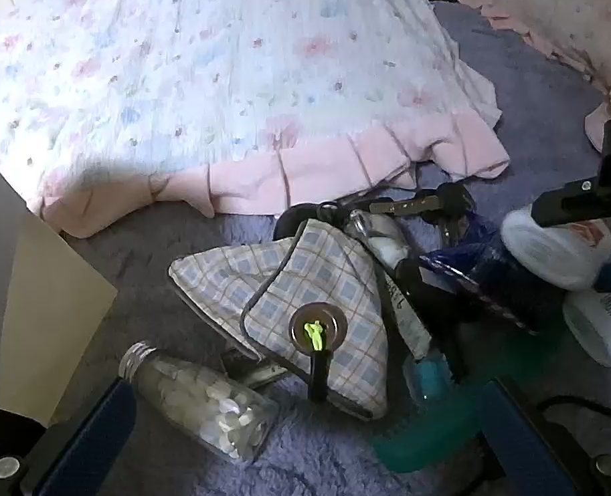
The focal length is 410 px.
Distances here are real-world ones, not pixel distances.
How far is pixel x=67, y=490 located from pixel x=189, y=282?
=> Roughly 14.6 cm
I need to know: is pixel x=292, y=30 over 70 cm from the camera? Write 1 for yes and 0 for no.
=> 0
is pixel x=197, y=265 behind pixel x=284, y=61 depth-wise
Write 1 for yes and 0 for no.
=> 0
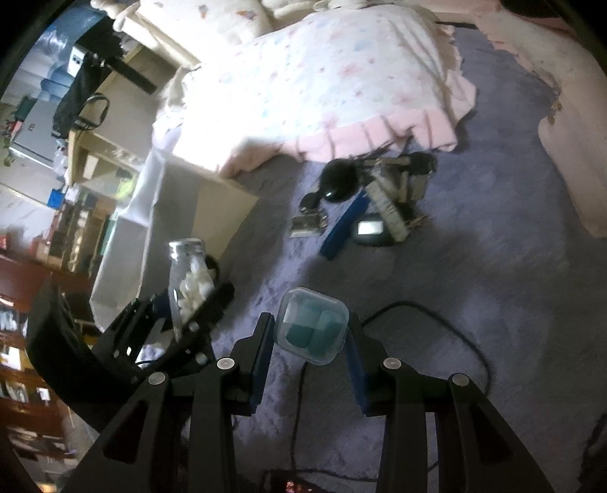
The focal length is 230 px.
How far is pixel x=445, y=146 located from pixel x=286, y=239?
=> Roughly 22.3 cm
I need to know: is pixel x=378, y=335 over 10 cm from the camera? Write 1 for yes and 0 for no.
=> 1
is pixel x=257, y=303 behind pixel x=252, y=188 depth-wise
Write 1 for yes and 0 for no.
=> 0
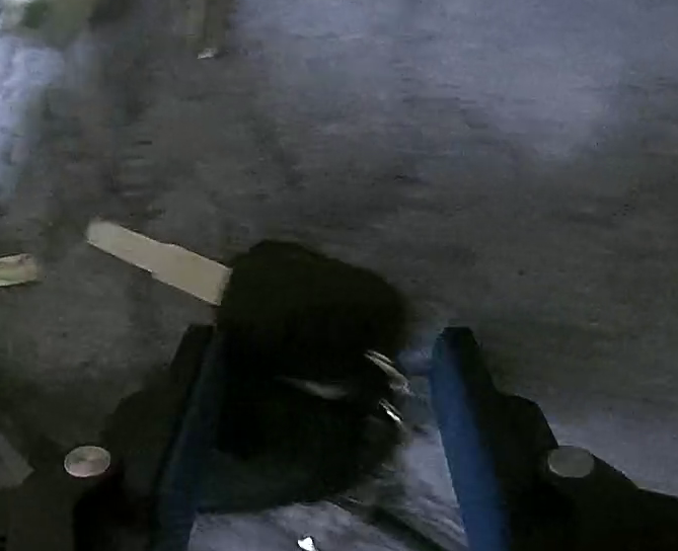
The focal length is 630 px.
How far is pixel x=475, y=434 located from pixel x=473, y=338?
=> Roughly 2.7 cm
I need to know: is pixel x=599, y=374 over 20 cm from the camera? Write 1 for yes and 0 for no.
=> 0
